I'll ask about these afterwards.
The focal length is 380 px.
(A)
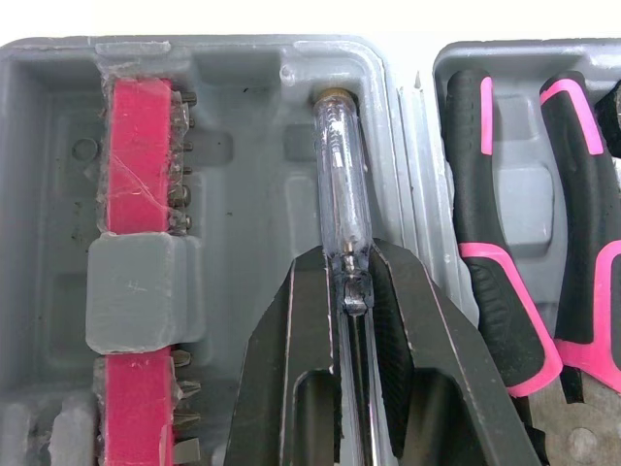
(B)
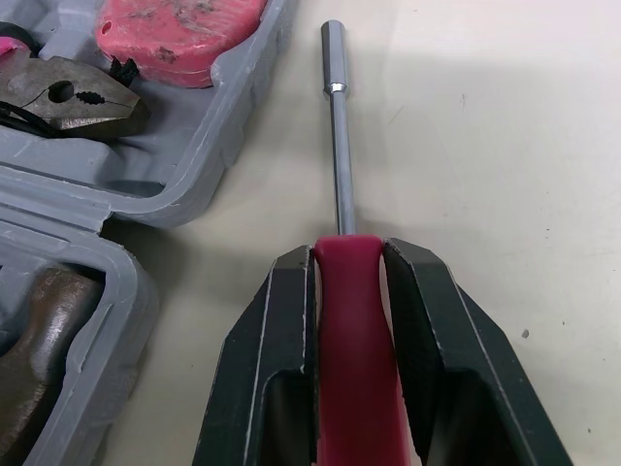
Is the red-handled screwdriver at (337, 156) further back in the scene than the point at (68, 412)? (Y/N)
Y
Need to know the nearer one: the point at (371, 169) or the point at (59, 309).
the point at (59, 309)
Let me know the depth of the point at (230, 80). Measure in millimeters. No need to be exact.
roughly 114 mm
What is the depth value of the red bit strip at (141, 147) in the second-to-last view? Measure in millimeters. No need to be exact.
roughly 105 mm
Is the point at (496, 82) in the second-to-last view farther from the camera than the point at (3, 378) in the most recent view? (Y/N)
Y
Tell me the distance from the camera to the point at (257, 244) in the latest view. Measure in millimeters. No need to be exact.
roughly 113 mm
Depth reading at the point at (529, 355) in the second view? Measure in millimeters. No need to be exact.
roughly 98 mm
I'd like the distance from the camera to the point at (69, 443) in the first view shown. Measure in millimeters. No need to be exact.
roughly 92 mm
